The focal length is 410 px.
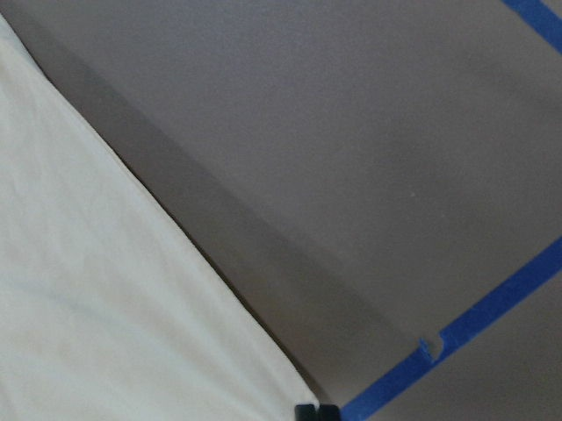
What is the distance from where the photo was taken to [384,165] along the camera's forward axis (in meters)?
0.185

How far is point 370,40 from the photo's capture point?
18.9 cm

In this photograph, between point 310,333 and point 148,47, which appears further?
point 148,47

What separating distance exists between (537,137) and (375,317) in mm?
103

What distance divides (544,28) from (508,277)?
10.6 cm

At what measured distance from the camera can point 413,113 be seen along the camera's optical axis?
182mm

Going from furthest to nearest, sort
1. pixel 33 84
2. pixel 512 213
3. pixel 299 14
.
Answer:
pixel 33 84 > pixel 299 14 > pixel 512 213

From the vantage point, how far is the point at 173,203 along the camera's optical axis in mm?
210

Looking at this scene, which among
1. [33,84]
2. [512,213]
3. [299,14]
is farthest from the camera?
[33,84]

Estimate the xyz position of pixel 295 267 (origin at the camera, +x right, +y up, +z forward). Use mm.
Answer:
(6, -28, 193)

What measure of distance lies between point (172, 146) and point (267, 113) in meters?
0.053

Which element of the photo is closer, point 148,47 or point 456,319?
point 456,319

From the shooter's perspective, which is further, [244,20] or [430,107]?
[244,20]

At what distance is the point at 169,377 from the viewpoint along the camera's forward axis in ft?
0.670

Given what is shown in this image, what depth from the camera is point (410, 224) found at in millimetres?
181

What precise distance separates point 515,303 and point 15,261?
25.9cm

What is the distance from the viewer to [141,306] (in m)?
0.211

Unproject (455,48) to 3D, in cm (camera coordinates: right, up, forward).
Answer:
(7.6, 7.1, 17.9)

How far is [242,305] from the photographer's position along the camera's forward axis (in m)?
0.198

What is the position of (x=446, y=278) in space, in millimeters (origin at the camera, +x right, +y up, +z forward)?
(71, -30, 176)

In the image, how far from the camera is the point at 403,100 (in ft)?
0.603

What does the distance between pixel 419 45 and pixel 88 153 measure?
0.586 feet

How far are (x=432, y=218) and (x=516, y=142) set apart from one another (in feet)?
0.154
